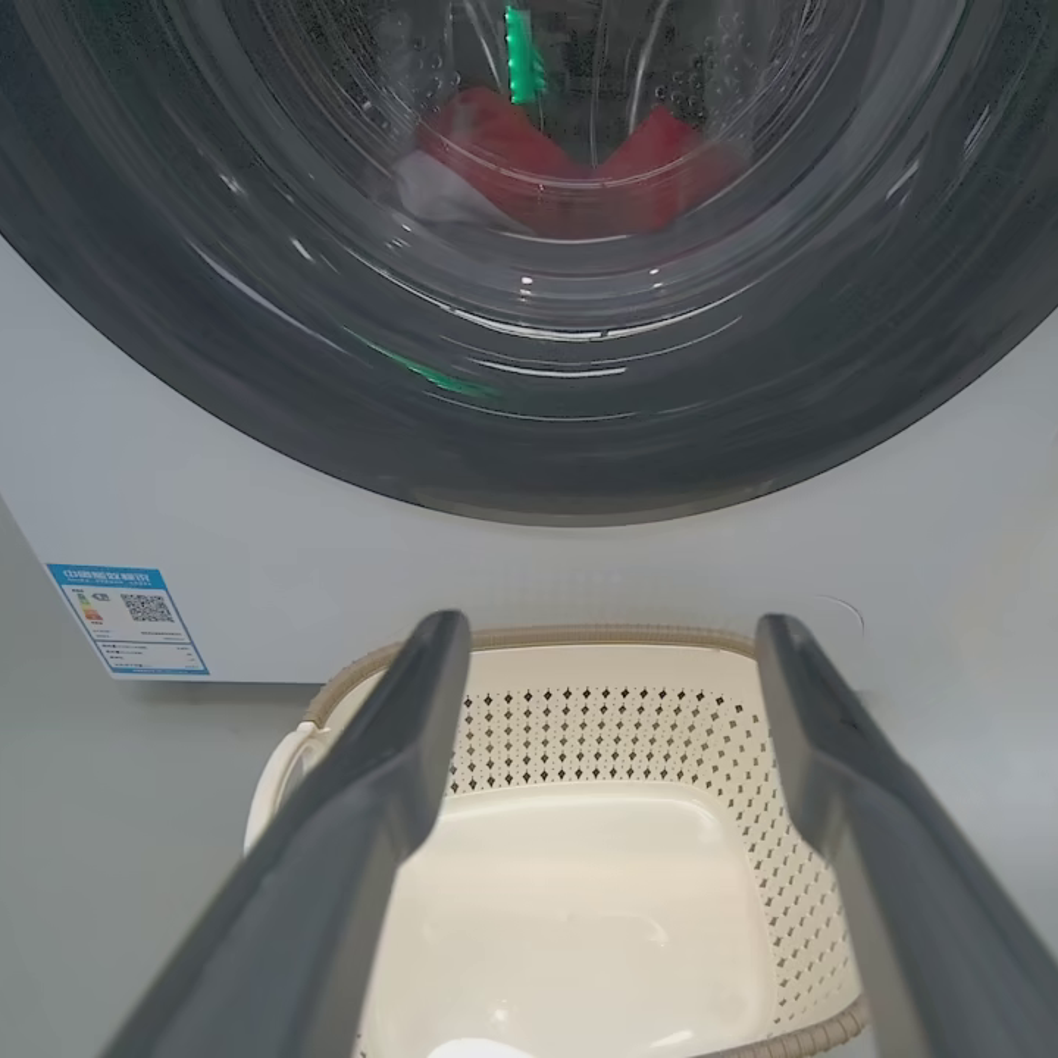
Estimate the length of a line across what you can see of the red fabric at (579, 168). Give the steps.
Physical size ≈ 14.5 cm
Opposite edges: (428, 153), (726, 184)
Apparent size = √((726 - 428)² + (184 - 153)²) = 300 px
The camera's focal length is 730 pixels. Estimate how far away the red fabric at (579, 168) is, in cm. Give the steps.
Depth = focal length · physical size / apparent size = 730 · 14.5 / 300 = 35.3 cm
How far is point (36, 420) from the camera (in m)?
0.335
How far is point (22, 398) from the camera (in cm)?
32.7
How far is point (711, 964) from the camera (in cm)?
39.0
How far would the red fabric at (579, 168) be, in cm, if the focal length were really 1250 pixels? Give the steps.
Depth = focal length · physical size / apparent size = 1250 · 14.5 / 300 = 60.4 cm
